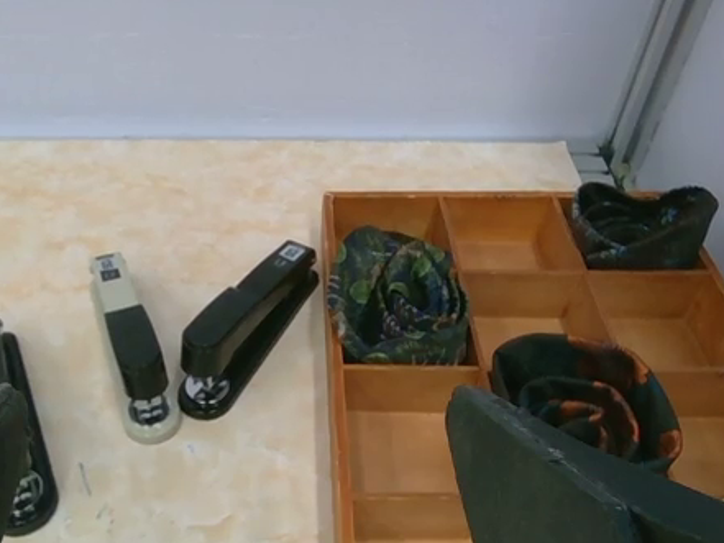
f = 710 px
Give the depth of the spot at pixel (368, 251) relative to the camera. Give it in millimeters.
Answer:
Around 478 mm
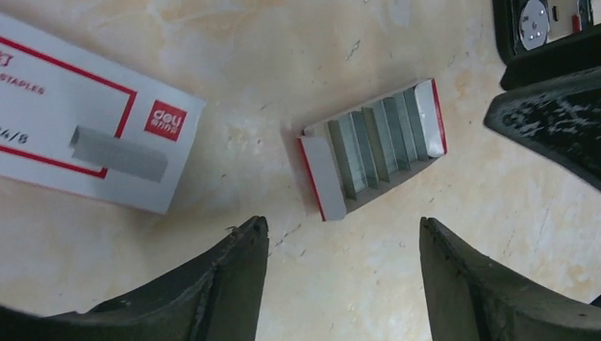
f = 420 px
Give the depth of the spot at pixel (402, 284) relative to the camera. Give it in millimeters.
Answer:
Around 211 mm
